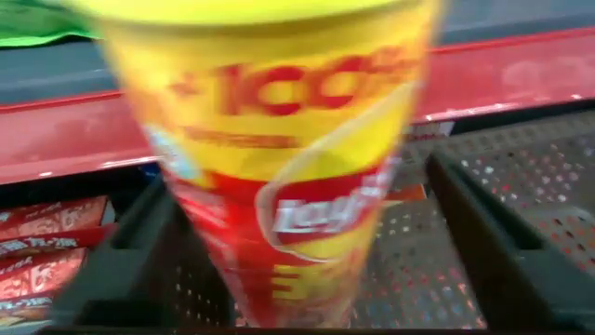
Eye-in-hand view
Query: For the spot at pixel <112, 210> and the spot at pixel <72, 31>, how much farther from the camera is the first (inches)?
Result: roughly 11.3 inches
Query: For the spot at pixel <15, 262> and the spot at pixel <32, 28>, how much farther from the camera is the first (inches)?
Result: roughly 9.6 inches
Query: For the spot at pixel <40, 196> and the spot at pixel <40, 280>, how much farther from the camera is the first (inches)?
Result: roughly 3.7 inches
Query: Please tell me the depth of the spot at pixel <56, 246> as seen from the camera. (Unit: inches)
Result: roughly 17.8 inches
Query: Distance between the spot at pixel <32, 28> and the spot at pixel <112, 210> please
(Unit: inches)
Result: roughly 13.7 inches
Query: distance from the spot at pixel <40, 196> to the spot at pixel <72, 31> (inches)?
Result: roughly 17.8 inches
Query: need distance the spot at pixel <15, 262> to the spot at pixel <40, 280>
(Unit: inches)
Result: roughly 2.1 inches
